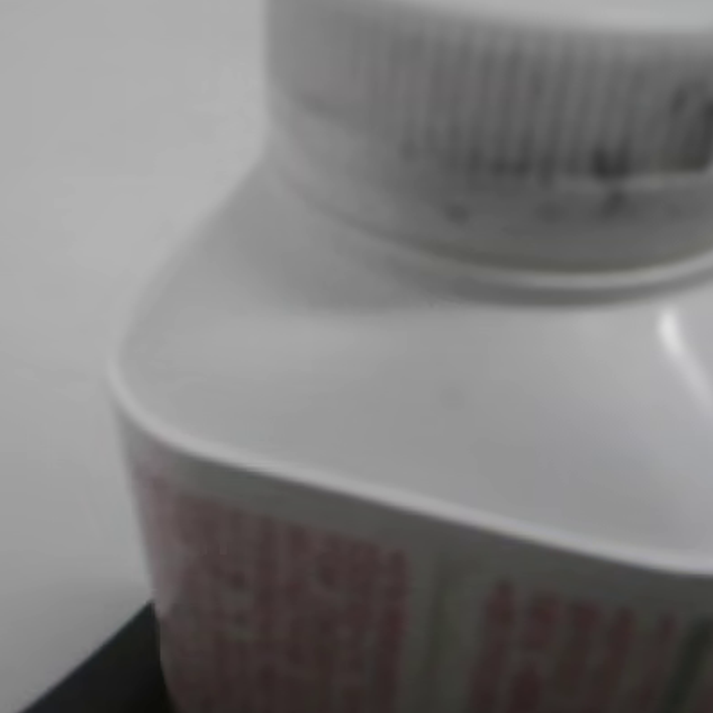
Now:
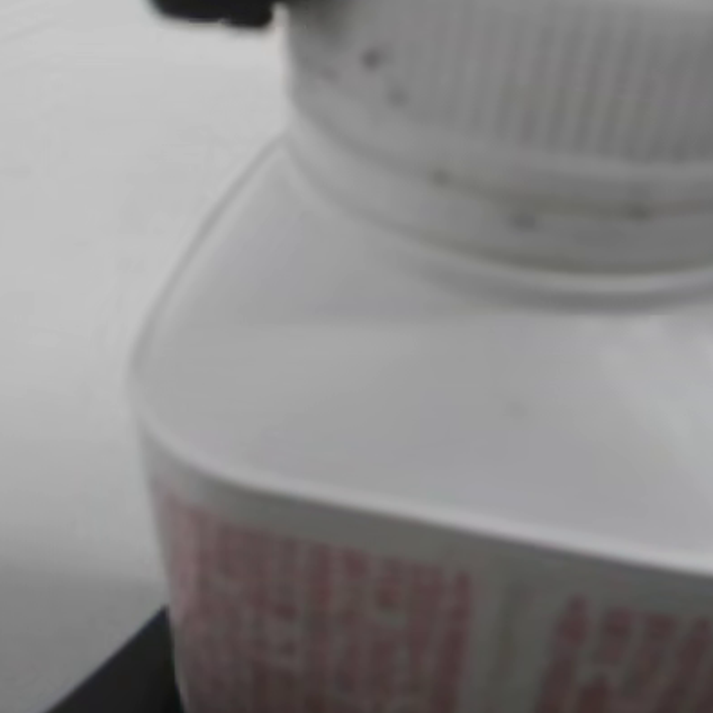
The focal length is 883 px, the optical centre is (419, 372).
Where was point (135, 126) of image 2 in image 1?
[212, 142]
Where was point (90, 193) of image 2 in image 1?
[174, 202]
